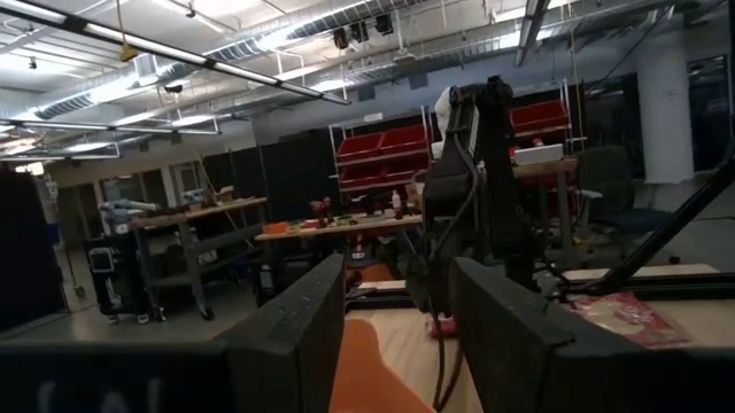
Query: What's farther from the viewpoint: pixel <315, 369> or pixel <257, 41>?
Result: pixel <257, 41>
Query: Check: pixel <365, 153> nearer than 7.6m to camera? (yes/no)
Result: Yes.
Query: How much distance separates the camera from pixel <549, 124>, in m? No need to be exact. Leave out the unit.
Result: 3.1
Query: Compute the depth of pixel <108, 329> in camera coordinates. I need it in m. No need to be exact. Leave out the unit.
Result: 3.4
